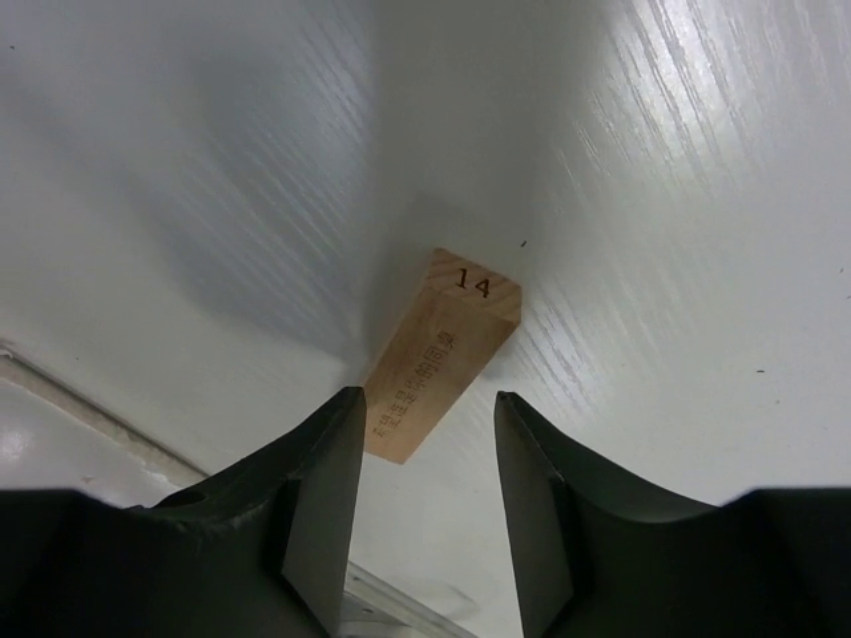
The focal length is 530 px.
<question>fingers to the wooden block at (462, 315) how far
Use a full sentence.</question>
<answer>The separation between the fingertips and the wooden block measures 0.038 m.</answer>
